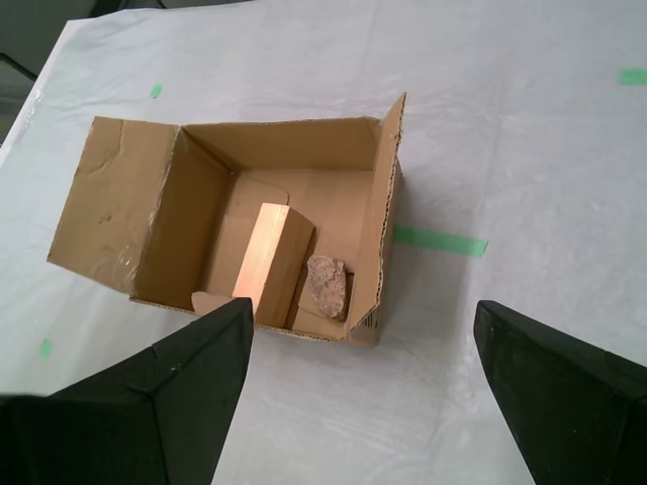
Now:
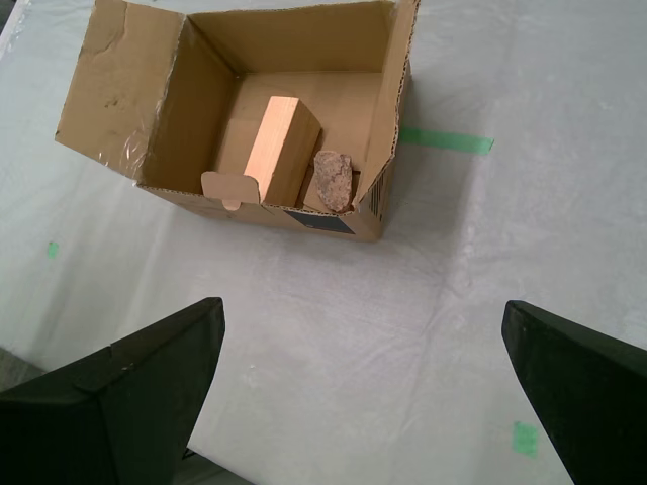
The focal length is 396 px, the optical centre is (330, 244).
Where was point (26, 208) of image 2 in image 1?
[24, 302]
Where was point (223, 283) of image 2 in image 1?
hidden
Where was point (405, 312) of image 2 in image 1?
[406, 426]
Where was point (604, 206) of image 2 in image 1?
[605, 313]
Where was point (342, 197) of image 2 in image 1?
[336, 303]
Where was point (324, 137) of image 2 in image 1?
[317, 237]
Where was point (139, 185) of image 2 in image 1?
[131, 298]
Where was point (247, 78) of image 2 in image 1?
[241, 174]
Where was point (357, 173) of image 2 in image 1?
[351, 274]
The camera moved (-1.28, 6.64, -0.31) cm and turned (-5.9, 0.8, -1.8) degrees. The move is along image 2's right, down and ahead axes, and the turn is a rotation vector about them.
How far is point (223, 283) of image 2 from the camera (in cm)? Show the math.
In image 1: hidden, so can't triangulate
Estimated depth ≈ 45.1 cm
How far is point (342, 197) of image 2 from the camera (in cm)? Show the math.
In image 1: (336, 303)
Lens distortion: small
With the camera's turn undone = (336, 303) rotated by (5.9, -0.8, 1.8) degrees = (329, 262)
Disparity in y = 262 - 197 = 65 px
Pixels from centre = 262 - 244 = 18 px
Depth = (focal length * move down - pixels from centre * move ahead) / disparity = (396 * 6.64 - 18 * (-0.31)) / 65 = (2629.44 - (-5.58)) / 65 = 2635.02 / 65 = 40.5 cm
